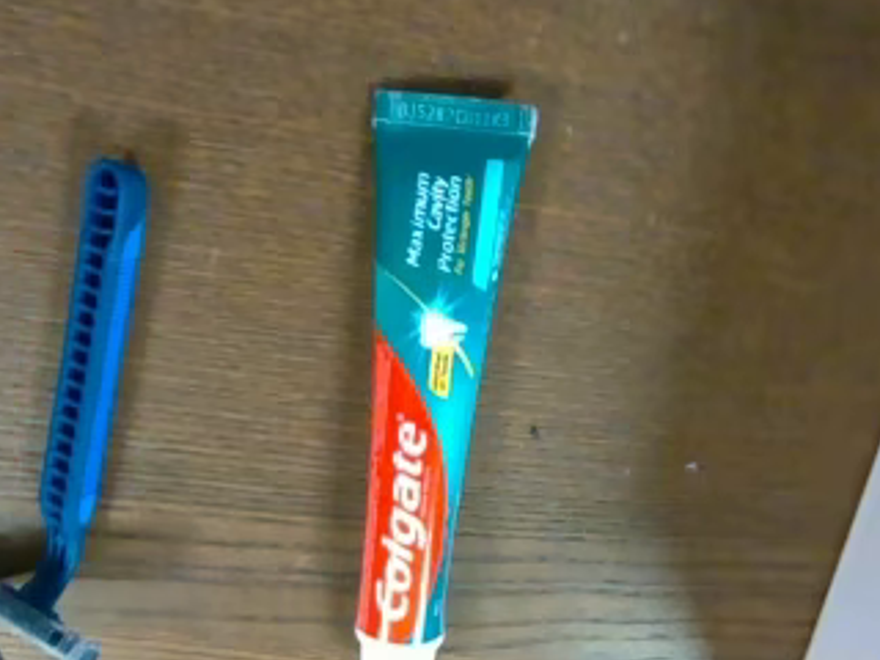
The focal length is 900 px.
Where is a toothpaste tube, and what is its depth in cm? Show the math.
Position in the image: (449, 141)
Opposite edges: (437, 646), (455, 97)
Span in the image = √((455 − 437)² + (646 − 97)²) = 549 px
True span ≈ 12.5 cm
Distance = focal length × true span / span in the image = 900 × 12.5 / 549 = 20.5 cm
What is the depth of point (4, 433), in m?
0.210
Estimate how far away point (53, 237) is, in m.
0.198
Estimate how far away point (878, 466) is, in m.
0.224
